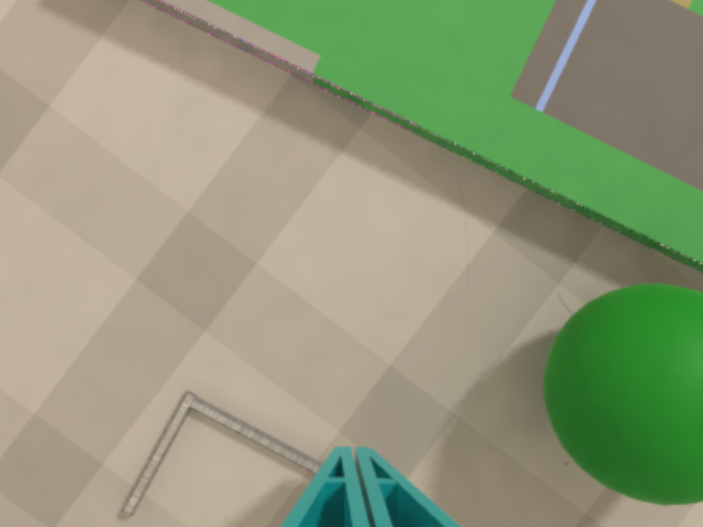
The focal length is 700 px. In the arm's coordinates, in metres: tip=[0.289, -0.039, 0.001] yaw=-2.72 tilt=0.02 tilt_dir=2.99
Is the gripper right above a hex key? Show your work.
Hex key: at (222, 419)
Going straight down, the gripper lands at: (347, 453)
Gap right in the picture ≈ -0.029 m
Gap up in the picture ≈ 0.009 m
Picture right, in the arm's axes = (cos(yaw), sin(yaw)) = (cos(-2.72), sin(-2.72)) = (-0.912, -0.409)
Picture up, in the arm's axes = (-sin(yaw), cos(yaw)) = (0.409, -0.912)
Move = gap right * picture right + gap up * picture up = -0.029 * (-0.912, -0.409) + 0.009 * (0.409, -0.912) = (0.030, 0.004) m
Target = tip + move = (0.289, -0.039) + (0.030, 0.004) = (0.319, -0.035) m
Distance to move = sqrt(0.030^2 + 0.004^2) = 0.030 m
Lined up (within 0.02 m)? 0.030 >= 0.02, so no
